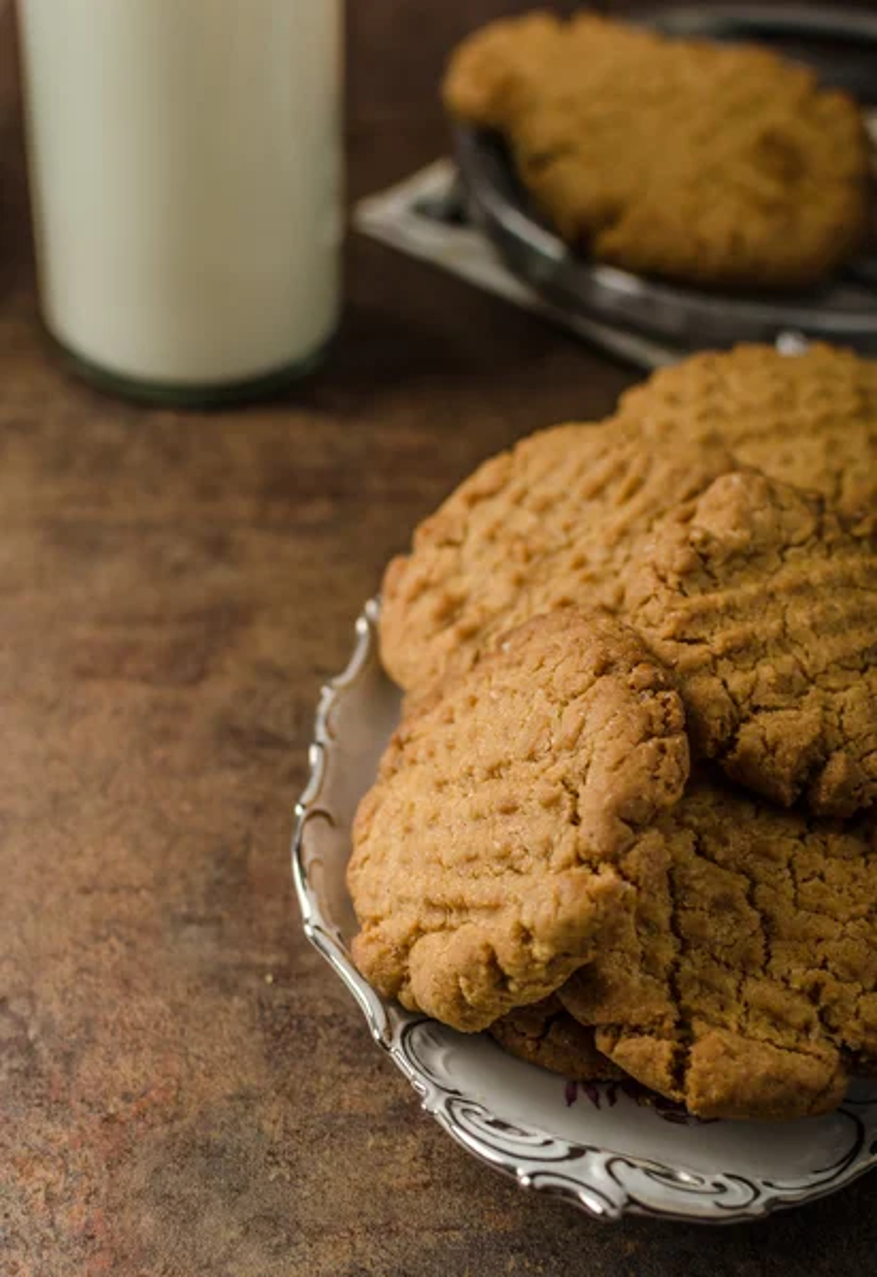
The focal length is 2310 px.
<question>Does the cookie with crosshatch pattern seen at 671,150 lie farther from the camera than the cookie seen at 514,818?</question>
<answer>Yes</answer>
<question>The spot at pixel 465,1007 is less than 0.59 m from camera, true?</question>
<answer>Yes</answer>
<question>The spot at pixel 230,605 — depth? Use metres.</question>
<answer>About 0.487 m</answer>
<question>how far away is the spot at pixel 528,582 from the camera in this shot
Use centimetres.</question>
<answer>About 40.2 cm</answer>
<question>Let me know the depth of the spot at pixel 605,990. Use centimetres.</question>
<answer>About 35.3 cm</answer>
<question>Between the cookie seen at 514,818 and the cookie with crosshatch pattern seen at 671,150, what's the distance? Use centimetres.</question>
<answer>About 24.6 cm</answer>
